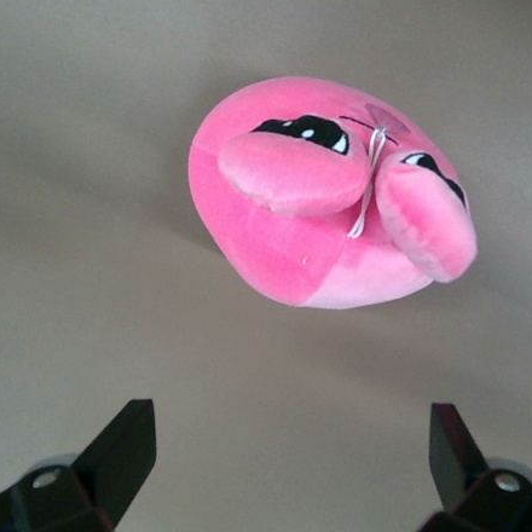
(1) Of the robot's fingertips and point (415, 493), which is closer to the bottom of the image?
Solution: Point (415, 493).
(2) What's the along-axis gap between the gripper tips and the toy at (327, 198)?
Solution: Approx. 2.3 centimeters.
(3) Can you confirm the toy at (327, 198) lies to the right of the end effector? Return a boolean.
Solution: True
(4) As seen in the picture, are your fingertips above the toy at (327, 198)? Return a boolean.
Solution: False.
